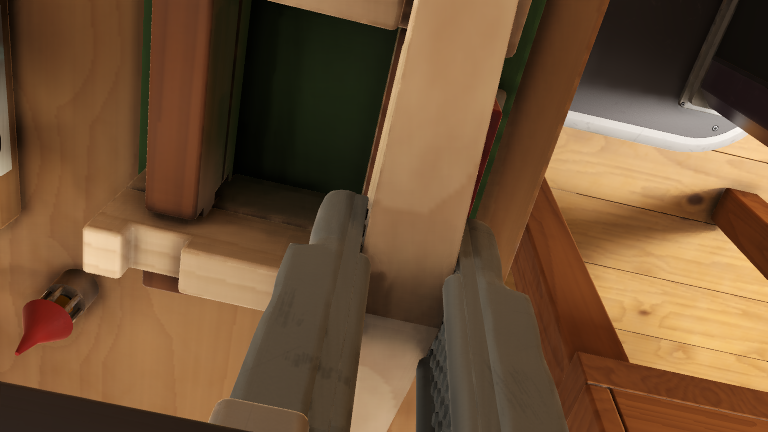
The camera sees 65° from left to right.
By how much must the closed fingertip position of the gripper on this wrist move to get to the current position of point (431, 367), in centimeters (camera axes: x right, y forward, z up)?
(0.7, -2.3, -2.3)

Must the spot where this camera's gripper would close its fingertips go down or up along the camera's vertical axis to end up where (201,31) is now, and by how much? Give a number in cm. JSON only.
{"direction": "up", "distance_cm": 7.0}

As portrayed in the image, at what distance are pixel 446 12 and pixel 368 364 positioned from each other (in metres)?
0.08

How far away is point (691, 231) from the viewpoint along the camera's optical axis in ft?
3.88

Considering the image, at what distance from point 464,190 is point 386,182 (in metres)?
0.02

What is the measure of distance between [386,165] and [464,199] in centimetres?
1.8

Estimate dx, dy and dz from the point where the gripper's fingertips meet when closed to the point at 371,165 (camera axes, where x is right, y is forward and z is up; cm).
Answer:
(-0.8, 6.4, 2.7)

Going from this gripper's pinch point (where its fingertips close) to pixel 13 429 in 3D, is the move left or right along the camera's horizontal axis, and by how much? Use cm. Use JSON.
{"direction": "left", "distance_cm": 3.9}

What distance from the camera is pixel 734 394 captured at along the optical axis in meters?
0.53

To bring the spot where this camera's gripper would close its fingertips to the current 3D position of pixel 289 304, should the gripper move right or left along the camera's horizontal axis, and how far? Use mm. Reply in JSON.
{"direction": "left", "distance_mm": 19}

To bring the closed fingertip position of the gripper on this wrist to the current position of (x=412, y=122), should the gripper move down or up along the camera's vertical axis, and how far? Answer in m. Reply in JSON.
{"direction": "up", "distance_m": 0.029}

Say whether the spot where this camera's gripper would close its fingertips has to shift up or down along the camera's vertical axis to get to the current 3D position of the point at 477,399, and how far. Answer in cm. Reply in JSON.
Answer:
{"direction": "down", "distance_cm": 1.8}

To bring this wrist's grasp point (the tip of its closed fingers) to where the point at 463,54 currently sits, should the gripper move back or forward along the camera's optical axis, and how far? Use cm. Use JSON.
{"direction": "back", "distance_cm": 2.9}

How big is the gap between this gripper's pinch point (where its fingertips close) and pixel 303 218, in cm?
10.9

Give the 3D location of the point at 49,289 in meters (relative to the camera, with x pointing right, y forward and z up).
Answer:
(-0.177, 0.320, -0.039)

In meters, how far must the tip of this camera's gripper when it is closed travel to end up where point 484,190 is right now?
0.15

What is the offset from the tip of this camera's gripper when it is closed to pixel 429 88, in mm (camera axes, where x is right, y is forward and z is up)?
(6, -29, 36)

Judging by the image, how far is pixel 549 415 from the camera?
3.59 inches

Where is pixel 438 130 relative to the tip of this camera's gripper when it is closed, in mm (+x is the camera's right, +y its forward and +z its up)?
(8, -28, 27)

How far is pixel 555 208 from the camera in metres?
0.86
